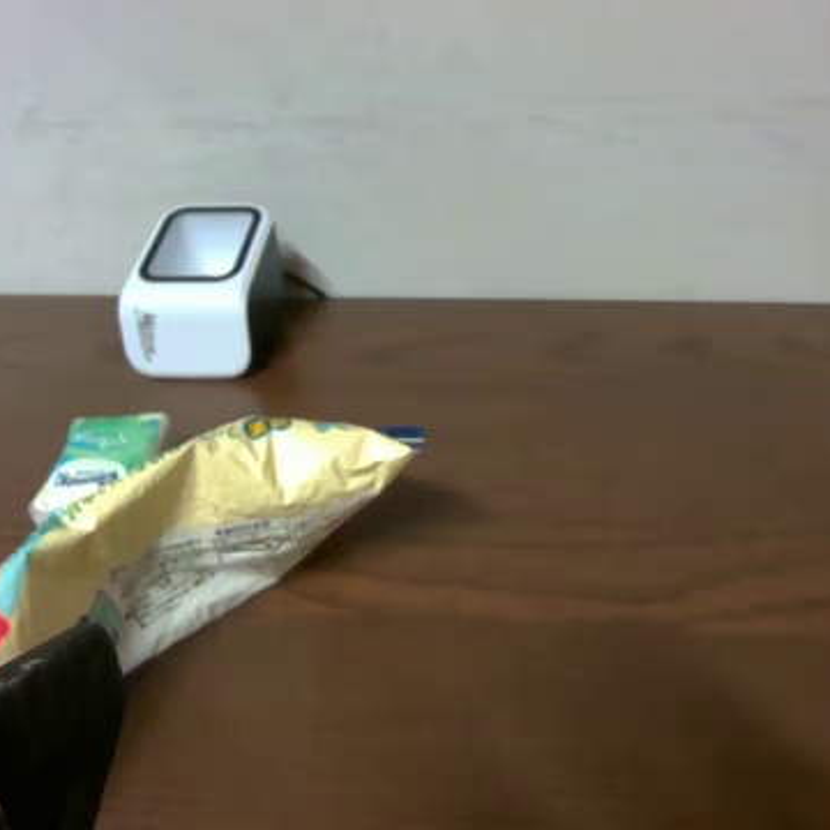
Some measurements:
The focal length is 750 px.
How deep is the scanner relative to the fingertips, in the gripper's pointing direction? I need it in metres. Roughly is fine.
0.40 meters
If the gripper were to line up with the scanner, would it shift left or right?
left
